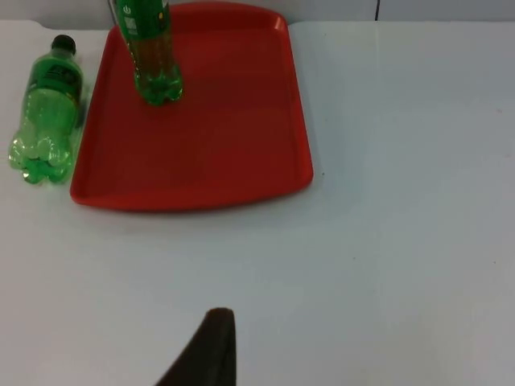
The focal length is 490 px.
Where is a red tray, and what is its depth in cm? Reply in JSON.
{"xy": [226, 146], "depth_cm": 55.8}
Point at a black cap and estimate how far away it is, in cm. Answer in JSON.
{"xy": [63, 42], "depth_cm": 64.8}
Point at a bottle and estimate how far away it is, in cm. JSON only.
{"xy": [40, 152], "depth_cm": 51.1}
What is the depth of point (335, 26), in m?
0.715
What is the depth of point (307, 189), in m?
0.514
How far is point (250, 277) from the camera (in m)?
0.448
